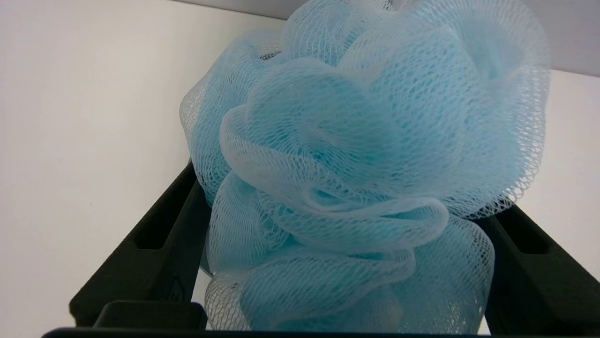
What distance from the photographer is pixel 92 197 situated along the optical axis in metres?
0.20

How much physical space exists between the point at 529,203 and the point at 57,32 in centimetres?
33.5

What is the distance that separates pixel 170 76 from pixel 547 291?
0.717ft

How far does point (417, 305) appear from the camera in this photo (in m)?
0.07

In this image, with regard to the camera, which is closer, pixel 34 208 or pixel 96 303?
pixel 96 303

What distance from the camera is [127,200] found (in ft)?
0.64

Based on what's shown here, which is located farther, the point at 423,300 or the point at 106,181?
the point at 106,181

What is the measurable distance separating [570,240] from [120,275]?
233 mm

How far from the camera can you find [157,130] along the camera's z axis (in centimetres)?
20.1

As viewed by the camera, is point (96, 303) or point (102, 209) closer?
point (96, 303)

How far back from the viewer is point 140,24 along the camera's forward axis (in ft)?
0.69

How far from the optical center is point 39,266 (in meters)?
0.19

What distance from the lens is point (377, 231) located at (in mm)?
66

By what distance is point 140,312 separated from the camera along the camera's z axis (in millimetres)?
55

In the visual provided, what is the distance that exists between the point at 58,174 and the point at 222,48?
0.452 ft

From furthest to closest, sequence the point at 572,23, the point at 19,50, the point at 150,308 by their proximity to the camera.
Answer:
the point at 19,50 > the point at 572,23 > the point at 150,308

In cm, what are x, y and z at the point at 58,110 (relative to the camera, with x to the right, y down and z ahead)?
(-16.7, -4.1, 20.6)

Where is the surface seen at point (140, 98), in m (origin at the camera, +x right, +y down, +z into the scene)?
(-0.109, -0.049, 0.204)

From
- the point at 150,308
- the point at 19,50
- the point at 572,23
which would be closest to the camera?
the point at 150,308

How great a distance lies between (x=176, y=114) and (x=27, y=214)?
4.60 inches

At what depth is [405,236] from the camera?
0.217ft

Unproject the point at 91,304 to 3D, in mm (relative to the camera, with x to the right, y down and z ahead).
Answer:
(-42, 26, 59)

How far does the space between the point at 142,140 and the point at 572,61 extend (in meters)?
0.28
